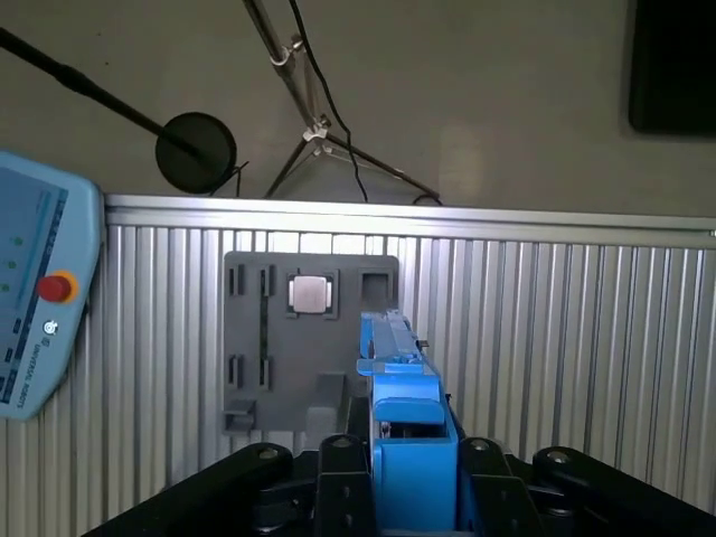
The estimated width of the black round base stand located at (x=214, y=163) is 234 mm.
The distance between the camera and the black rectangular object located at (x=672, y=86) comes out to 1261 mm.
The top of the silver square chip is 23 mm above the table.
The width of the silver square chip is 49 mm.
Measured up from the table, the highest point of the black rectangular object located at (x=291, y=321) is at 142 mm.
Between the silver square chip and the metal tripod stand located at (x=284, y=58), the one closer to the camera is the silver square chip.
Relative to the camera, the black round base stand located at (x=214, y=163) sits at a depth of 1296 mm.
